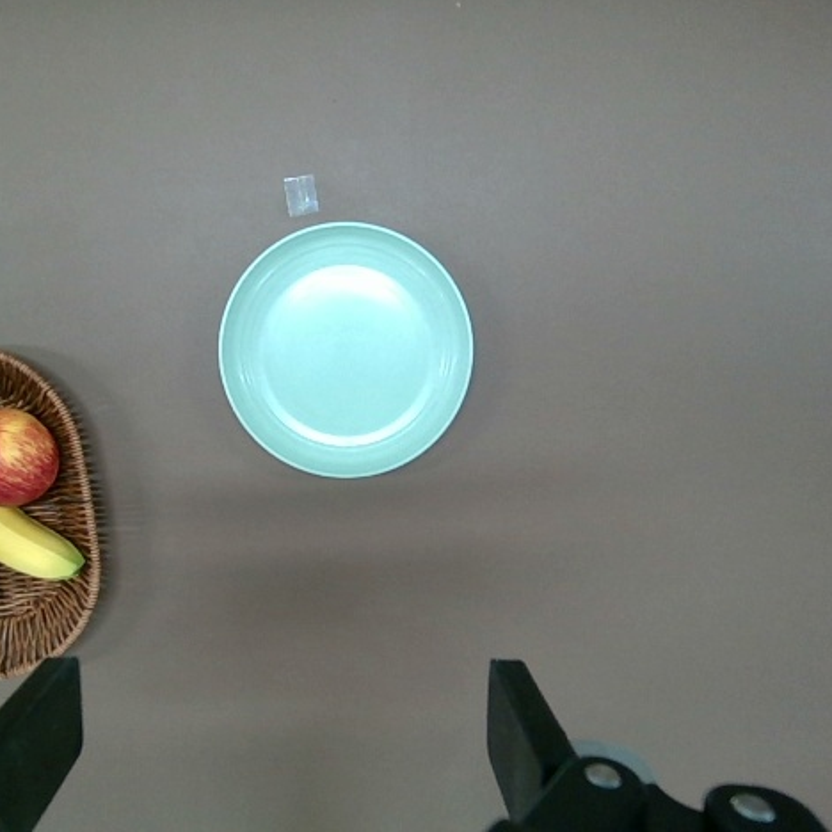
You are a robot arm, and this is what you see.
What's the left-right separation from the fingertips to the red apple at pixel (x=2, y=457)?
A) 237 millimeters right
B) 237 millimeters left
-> B
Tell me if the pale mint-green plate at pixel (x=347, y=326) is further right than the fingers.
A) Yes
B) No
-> A
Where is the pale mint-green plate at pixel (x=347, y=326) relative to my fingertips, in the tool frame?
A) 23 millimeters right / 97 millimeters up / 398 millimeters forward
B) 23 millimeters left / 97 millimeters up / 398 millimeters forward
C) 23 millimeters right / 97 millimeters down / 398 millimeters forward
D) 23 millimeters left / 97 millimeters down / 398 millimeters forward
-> A
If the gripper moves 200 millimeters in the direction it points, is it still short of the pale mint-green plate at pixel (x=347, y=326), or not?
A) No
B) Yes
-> B
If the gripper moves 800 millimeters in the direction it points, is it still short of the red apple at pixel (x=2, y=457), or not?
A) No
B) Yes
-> A
